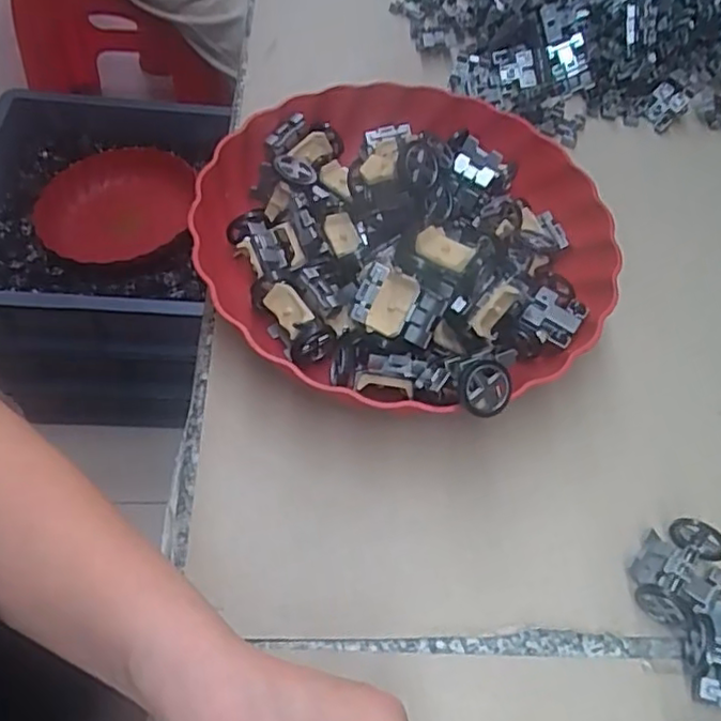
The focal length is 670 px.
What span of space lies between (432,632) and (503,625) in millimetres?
35

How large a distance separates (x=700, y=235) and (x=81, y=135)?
103.4 cm

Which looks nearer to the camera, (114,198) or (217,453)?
(217,453)

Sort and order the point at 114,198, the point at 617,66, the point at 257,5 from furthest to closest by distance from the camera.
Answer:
the point at 114,198
the point at 257,5
the point at 617,66

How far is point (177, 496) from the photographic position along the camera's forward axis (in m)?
0.344

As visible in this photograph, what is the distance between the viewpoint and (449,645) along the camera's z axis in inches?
12.36

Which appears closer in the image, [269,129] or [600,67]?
[269,129]

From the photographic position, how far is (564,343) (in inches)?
14.77

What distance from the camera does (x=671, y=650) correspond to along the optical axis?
0.323 m

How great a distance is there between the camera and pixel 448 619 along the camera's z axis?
1.045ft

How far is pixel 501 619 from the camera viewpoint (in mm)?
321

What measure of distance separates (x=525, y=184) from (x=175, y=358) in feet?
2.255

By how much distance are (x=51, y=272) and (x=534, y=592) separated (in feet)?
2.883

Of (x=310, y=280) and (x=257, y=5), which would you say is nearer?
(x=310, y=280)

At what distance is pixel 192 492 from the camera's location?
0.343m

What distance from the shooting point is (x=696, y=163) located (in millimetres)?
528

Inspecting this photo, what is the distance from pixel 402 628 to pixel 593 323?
0.631 feet

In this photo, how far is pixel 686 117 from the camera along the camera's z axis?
54.4 centimetres

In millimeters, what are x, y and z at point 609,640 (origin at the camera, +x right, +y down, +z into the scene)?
(120, 135, 322)

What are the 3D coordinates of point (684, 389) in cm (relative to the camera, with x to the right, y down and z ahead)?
(19.4, 1.8, 40.0)

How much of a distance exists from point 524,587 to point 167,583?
17.1 cm

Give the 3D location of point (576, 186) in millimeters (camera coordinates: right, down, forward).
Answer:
(138, -111, 427)

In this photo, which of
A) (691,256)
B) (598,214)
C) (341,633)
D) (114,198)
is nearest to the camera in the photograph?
(341,633)
